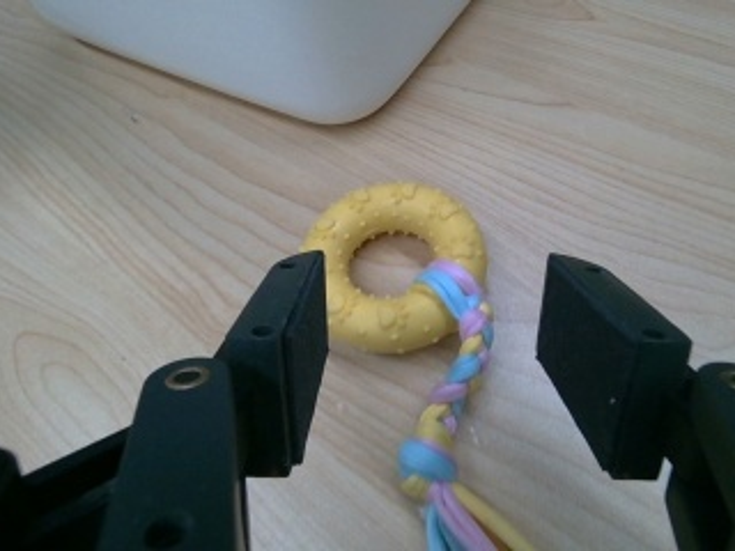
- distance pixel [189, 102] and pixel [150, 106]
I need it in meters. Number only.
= 0.022
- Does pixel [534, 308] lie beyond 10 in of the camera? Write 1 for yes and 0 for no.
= 0
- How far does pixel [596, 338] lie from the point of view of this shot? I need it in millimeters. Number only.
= 81
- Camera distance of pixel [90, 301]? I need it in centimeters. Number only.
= 21.5
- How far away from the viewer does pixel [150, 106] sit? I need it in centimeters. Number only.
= 27.2
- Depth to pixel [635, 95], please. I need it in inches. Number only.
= 8.6
